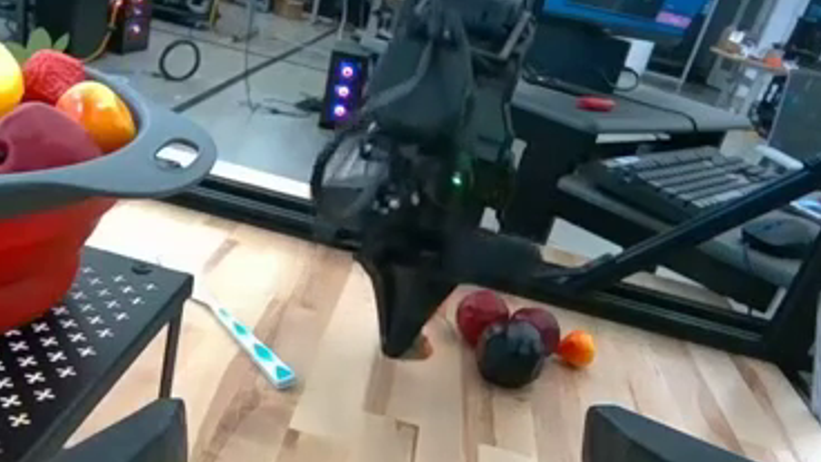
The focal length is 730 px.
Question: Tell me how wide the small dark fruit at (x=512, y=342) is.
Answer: 4.3cm.

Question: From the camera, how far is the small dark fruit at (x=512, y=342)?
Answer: 47.4cm.

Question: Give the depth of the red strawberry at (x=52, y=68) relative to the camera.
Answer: 29.1cm.

